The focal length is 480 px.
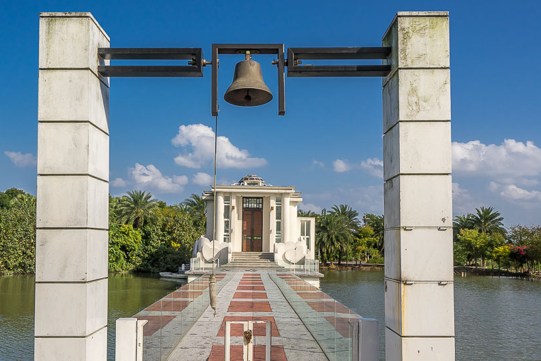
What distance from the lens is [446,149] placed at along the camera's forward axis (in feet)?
16.8

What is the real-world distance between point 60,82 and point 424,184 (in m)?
3.97

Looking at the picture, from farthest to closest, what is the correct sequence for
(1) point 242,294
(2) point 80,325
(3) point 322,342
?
(1) point 242,294 > (3) point 322,342 > (2) point 80,325

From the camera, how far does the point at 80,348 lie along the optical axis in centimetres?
466

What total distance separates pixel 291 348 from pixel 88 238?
610 cm

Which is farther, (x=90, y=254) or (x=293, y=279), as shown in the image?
(x=293, y=279)

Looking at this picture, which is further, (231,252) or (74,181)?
(231,252)

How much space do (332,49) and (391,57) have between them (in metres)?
0.68

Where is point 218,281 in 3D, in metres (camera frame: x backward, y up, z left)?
(-23.11, -4.95, 2.57)

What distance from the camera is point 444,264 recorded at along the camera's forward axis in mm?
4982

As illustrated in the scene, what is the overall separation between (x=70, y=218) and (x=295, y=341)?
6910mm

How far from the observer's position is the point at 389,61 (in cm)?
555

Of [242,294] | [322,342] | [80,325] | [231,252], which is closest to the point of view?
[80,325]

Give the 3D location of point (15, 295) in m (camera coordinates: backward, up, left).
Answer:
(-26.58, -6.60, 14.62)

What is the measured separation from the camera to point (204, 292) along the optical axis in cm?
1311

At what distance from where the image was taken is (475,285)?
120 feet

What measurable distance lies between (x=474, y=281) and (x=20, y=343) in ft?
117

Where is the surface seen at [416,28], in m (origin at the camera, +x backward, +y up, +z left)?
(-5.24, 1.60, -1.54)

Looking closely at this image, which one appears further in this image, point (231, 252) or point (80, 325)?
point (231, 252)

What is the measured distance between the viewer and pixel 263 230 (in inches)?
1674

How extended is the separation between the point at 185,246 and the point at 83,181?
43.4 m

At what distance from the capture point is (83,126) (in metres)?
4.98

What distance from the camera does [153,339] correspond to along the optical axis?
701cm
